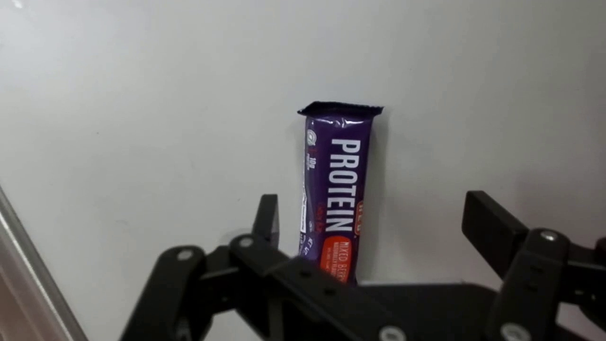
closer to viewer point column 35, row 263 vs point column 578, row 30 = point column 578, row 30
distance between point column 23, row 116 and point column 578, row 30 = 33 centimetres
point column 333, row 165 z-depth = 19 centimetres
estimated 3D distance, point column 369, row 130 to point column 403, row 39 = 6 centimetres
